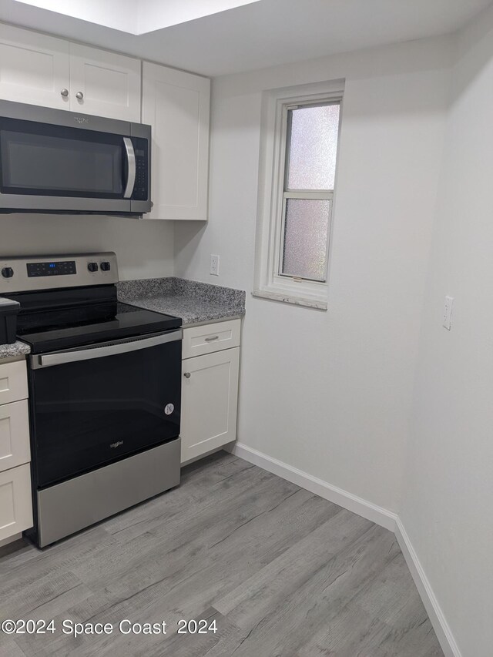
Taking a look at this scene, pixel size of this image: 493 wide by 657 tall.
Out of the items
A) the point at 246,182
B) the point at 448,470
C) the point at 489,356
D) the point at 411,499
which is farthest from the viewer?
the point at 246,182

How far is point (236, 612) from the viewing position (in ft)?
6.46

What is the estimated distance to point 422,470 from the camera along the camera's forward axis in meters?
2.16

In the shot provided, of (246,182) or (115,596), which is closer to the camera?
(115,596)

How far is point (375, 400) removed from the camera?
97.2 inches

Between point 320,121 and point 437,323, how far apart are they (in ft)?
3.96

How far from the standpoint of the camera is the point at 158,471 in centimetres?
264

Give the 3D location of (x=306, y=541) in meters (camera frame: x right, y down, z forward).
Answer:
(0.27, 0.96, 2.39)

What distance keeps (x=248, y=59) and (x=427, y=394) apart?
173 cm

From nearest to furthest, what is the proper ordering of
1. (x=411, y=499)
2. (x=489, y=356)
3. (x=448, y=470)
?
(x=489, y=356) < (x=448, y=470) < (x=411, y=499)

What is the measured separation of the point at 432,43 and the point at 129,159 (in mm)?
1350

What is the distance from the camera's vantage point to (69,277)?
2.66 m

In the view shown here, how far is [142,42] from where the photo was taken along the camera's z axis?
2307 millimetres

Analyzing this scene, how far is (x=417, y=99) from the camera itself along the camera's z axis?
2.15 meters

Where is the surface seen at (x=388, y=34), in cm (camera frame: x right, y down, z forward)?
(55, -115, 208)

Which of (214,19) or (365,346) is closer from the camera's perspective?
(214,19)

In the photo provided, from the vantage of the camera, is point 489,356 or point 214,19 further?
point 214,19

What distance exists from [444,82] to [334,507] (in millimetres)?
1972

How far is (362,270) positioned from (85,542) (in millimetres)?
1707

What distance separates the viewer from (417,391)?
2.28m

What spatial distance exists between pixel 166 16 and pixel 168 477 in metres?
2.07

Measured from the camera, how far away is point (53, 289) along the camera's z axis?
8.57 feet

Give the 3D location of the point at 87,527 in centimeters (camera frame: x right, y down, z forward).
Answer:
(-72, 90, 241)
